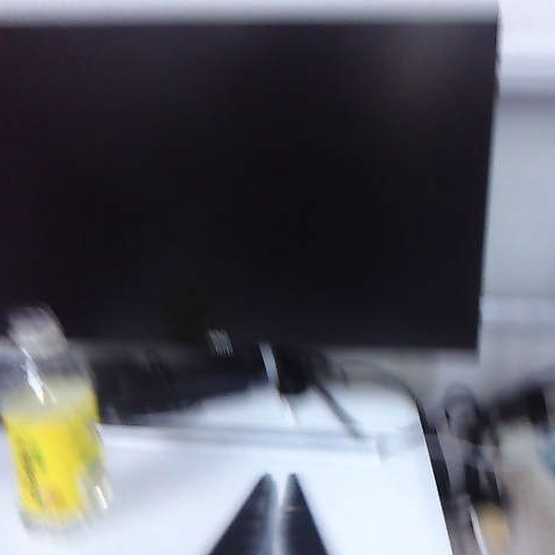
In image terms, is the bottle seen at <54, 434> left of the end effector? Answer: yes
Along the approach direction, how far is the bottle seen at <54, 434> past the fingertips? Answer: 20.4 cm
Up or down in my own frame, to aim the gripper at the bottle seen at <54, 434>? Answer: down
